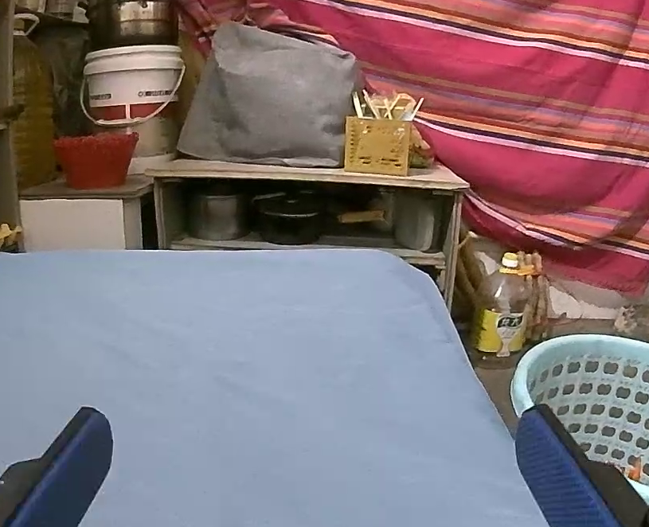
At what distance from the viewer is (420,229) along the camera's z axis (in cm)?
120.0

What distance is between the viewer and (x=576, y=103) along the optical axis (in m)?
1.38

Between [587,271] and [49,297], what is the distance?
1.65 m

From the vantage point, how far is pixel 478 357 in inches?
55.36

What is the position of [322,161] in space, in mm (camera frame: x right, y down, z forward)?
(-5, -250, 1187)

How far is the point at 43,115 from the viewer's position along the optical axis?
116.7 cm

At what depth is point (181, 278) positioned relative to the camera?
0.60m

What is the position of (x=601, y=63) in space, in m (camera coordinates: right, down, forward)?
(0.907, -0.656, 1.327)

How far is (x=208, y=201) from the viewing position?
124.4cm

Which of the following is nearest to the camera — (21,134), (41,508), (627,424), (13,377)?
(41,508)

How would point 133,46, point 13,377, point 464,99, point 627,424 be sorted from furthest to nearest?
point 464,99 → point 133,46 → point 627,424 → point 13,377

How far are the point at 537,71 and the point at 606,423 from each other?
125.3 centimetres

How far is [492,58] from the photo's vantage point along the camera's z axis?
1.35m

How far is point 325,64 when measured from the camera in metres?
1.13

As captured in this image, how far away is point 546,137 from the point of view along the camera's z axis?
1425 millimetres

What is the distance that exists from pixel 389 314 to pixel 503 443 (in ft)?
0.73

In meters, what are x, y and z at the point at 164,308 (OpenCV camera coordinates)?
(-0.174, 0.049, 0.516)

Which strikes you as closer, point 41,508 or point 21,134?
point 41,508

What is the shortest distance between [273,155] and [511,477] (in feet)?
3.44

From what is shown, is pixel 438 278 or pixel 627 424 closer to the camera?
pixel 627 424

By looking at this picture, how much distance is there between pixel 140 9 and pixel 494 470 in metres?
1.36

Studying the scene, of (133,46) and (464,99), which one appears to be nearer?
(133,46)

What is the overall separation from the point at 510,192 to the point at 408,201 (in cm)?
47.2
